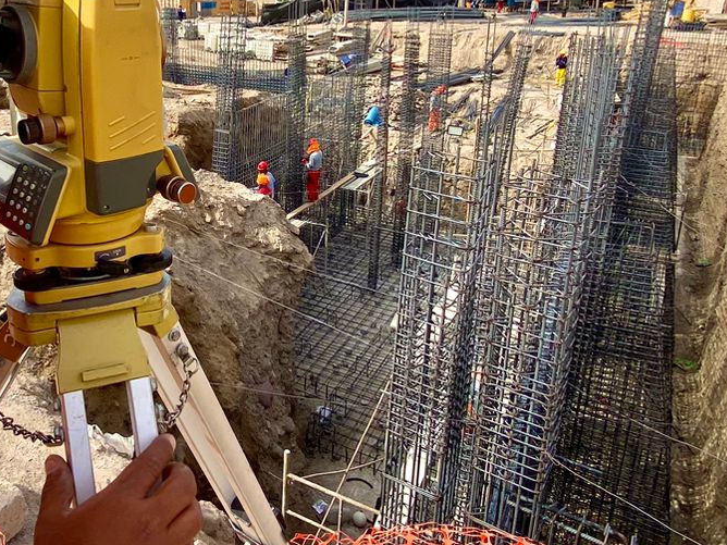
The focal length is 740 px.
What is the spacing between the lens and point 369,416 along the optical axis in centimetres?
902

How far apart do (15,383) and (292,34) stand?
15.6 meters

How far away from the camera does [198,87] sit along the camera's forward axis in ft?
45.7

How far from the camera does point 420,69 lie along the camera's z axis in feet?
54.1

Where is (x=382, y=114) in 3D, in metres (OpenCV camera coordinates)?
(0.28, -2.94, 13.63)

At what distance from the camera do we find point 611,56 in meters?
12.5

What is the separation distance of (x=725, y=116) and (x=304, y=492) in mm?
12137

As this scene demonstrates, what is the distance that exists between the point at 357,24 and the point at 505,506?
66.6ft

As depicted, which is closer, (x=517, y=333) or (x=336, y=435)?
(x=517, y=333)

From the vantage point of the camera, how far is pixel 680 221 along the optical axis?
1554cm

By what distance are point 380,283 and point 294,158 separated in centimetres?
347

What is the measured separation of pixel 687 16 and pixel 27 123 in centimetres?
3103

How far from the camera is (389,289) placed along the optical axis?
12.0 metres

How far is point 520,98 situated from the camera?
12.2m

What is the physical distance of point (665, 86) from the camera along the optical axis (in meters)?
20.1

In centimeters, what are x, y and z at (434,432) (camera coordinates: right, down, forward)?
(51, 125, 642)

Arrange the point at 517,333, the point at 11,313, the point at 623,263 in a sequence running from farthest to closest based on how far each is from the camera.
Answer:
1. the point at 623,263
2. the point at 517,333
3. the point at 11,313

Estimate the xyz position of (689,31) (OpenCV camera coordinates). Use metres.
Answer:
(10.13, -7.86, 25.08)

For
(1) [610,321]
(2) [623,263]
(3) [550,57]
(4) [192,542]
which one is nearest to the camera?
(4) [192,542]

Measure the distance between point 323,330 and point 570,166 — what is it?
3.95 metres

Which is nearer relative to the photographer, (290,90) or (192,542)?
(192,542)

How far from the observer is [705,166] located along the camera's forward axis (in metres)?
16.2

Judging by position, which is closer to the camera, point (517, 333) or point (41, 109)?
point (41, 109)
